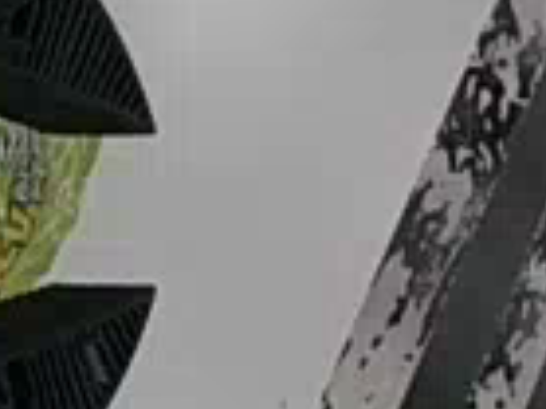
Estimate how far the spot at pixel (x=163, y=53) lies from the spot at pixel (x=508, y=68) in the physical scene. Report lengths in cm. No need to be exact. I'd say 180 centimetres.
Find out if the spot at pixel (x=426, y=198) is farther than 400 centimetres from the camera nope
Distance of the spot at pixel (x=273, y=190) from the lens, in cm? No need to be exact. Depth: 47 centimetres.
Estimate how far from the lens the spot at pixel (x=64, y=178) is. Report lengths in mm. 344 millimetres from the camera.
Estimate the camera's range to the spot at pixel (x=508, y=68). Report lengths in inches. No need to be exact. I'd estimate 81 inches.
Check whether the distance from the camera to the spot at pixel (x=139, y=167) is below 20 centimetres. nope
